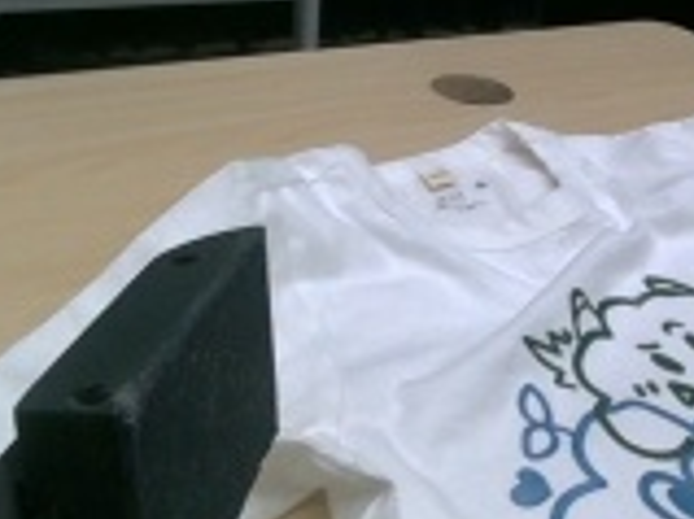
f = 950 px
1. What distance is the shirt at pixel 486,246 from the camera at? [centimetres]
38.8
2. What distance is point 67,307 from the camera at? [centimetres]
33.0
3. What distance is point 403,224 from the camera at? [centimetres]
37.3
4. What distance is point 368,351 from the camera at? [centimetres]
32.5
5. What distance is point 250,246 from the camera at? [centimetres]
9.4
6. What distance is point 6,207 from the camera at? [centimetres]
39.6
